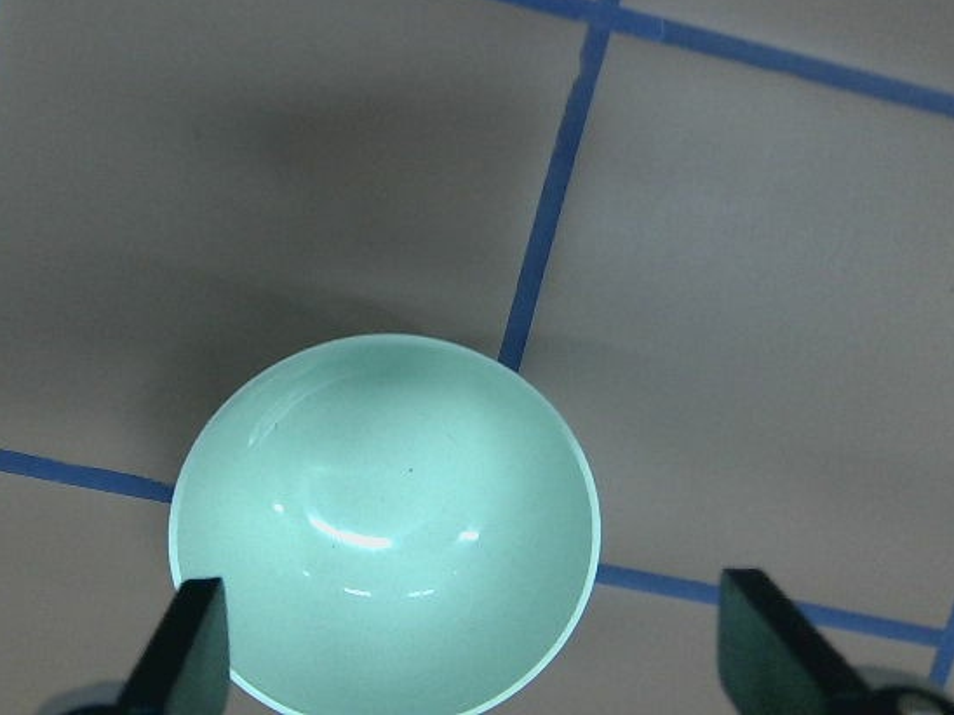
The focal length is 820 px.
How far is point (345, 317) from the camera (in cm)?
34.0
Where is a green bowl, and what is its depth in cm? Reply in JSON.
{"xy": [389, 531], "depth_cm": 34.2}
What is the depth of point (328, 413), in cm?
33.1
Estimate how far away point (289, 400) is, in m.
0.33
